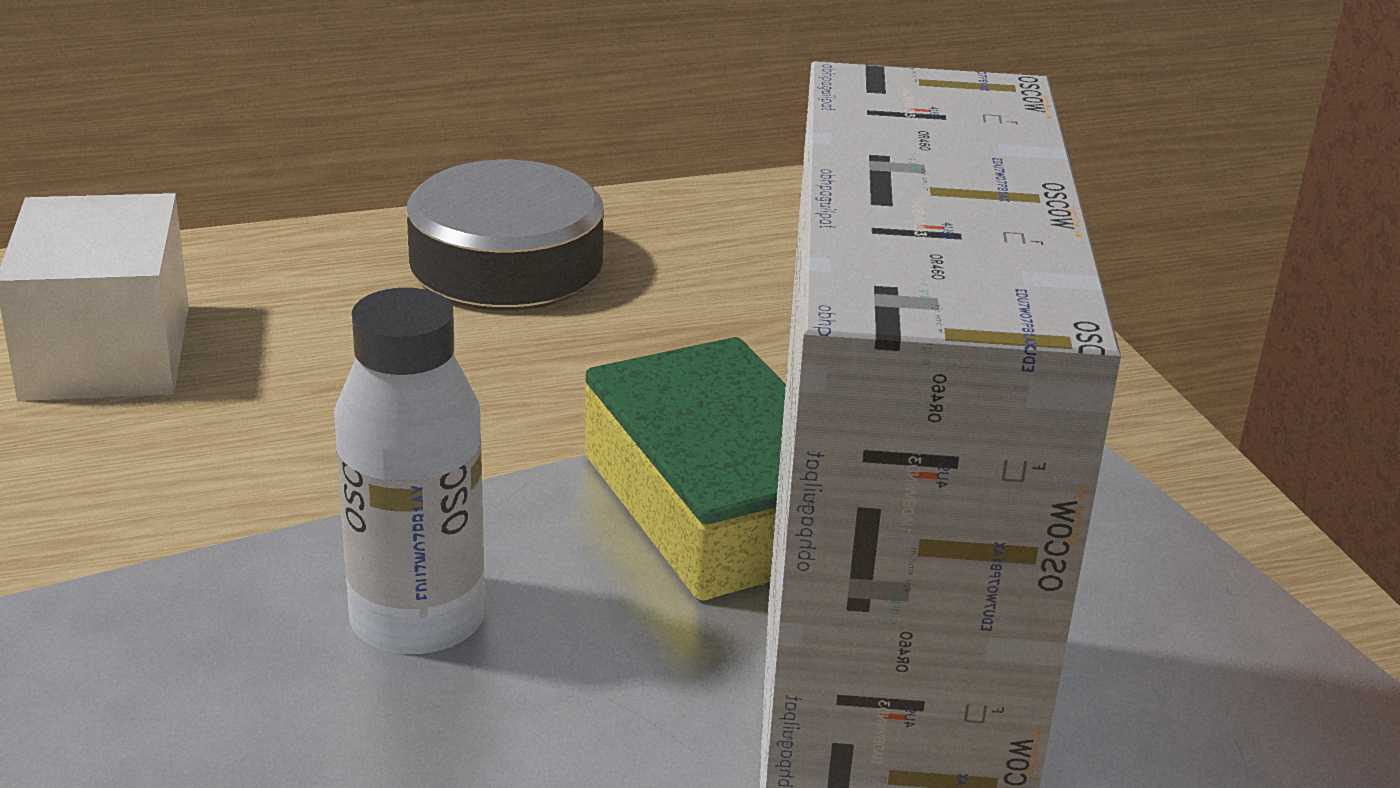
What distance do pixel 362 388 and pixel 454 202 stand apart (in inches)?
10.03

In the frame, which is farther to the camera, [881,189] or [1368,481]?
[1368,481]

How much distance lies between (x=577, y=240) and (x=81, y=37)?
282.1 centimetres

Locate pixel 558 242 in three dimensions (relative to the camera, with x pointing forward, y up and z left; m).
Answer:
(0.770, 0.063, 0.059)

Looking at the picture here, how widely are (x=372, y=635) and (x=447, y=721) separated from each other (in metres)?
0.044

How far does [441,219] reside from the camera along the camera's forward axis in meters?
0.775

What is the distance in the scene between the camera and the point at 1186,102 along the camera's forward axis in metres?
3.286

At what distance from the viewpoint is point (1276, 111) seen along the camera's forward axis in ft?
10.723

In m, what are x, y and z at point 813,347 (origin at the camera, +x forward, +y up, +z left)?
(0.383, 0.010, -0.024)

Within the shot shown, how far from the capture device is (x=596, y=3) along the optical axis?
3.588 m

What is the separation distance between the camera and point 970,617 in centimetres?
41.8

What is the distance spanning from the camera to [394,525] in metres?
0.562

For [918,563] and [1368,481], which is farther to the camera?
[1368,481]

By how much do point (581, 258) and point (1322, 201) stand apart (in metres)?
0.475

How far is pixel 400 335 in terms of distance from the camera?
535 millimetres

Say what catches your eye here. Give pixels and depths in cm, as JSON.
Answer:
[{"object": "bottle", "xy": [410, 477], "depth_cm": 55.2}, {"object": "can", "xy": [505, 234], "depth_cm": 76.6}]

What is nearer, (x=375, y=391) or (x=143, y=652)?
(x=375, y=391)

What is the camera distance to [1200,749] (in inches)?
22.29
